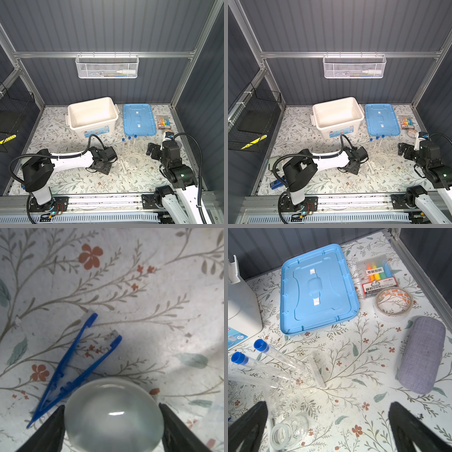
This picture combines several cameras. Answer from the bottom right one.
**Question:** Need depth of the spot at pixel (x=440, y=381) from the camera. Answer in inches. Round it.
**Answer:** Somewhere near 11 in.

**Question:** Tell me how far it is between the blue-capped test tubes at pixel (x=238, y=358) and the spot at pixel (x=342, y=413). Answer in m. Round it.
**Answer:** Roughly 0.22 m.

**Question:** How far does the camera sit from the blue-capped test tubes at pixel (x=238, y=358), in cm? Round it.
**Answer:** The depth is 17 cm.

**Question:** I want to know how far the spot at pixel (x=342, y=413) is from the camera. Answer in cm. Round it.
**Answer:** The camera is 27 cm from the spot at pixel (x=342, y=413).

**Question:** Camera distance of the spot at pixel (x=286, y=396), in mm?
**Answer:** 303 mm or so.

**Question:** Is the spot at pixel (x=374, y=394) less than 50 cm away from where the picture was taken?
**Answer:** yes

